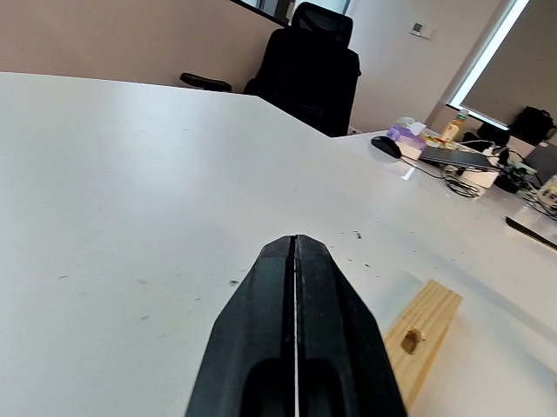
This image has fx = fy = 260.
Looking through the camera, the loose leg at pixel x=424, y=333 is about twenty-one centimetres away.
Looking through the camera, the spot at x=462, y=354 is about twenty-three centimetres away.
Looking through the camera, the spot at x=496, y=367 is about twenty-three centimetres away.
